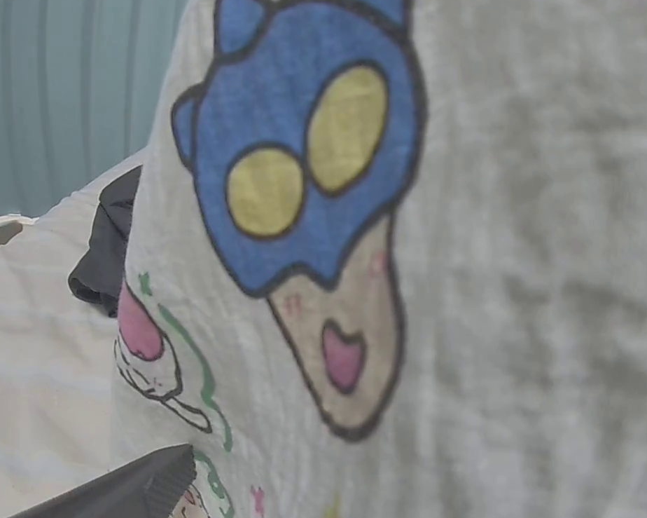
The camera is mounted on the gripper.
### camera to point (78, 291) longer than camera to point (58, 38)?
[a] No [b] Yes
[a]

### Can you tell me which is farther away, point (85, 275) or point (129, 83)?
[a] point (85, 275) [b] point (129, 83)
[b]

### What distance is there between point (98, 139) and point (134, 52)?
[a] 10.7 centimeters [b] 36.1 centimeters [c] 19.7 centimeters
[b]

